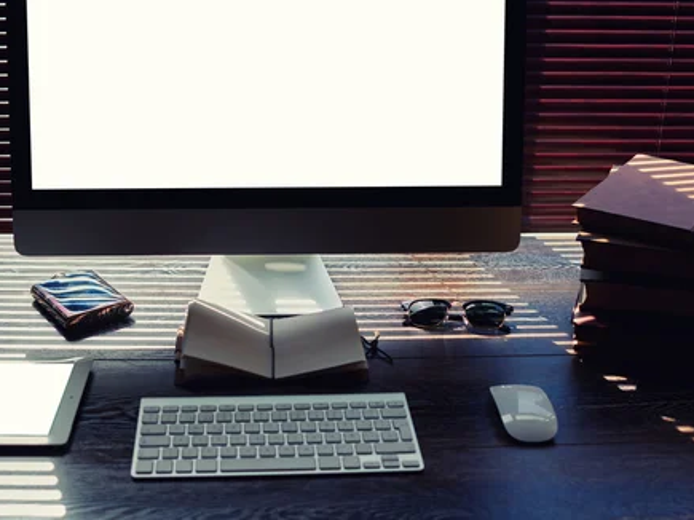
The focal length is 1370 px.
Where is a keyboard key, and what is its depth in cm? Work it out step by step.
Position in the image: (267, 464)
Edge pixels: (220, 466), (316, 464)
Span in the image = √((316 − 220)² + (466 − 464)²) = 96 px
Actual span ≈ 9.5 cm
Distance from the camera = focal length × actual span ÷ span in the image = 1370 × 9.5 ÷ 96 = 135.6 cm
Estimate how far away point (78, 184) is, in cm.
158.4
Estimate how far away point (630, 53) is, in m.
2.126
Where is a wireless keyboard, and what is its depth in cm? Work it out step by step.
Position in the image: (275, 436)
Edge pixels: (138, 439), (412, 433)
Span in the image = √((412 − 138)² + (439 − 433)²) = 274 px
Actual span ≈ 28.1 cm
Distance from the camera = focal length × actual span ÷ span in the image = 1370 × 28.1 ÷ 274 = 140.5 cm
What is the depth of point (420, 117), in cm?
159.8
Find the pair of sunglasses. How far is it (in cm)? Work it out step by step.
Position in the image: (471, 313)
Edge pixels: (401, 308), (512, 313)
Span in the image = √((512 − 401)² + (313 − 308)²) = 111 px
Actual span ≈ 13.7 cm
Distance from the camera = focal length × actual span ÷ span in the image = 1370 × 13.7 ÷ 111 = 169.1 cm
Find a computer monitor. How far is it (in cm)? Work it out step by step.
Position in the image: (264, 78)
Edge pixels: (10, 74), (522, 78)
Span in the image = √((522 − 10)² + (78 − 74)²) = 512 px
Actual span ≈ 59.0 cm
Distance from the camera = focal length × actual span ÷ span in the image = 1370 × 59.0 ÷ 512 = 157.9 cm
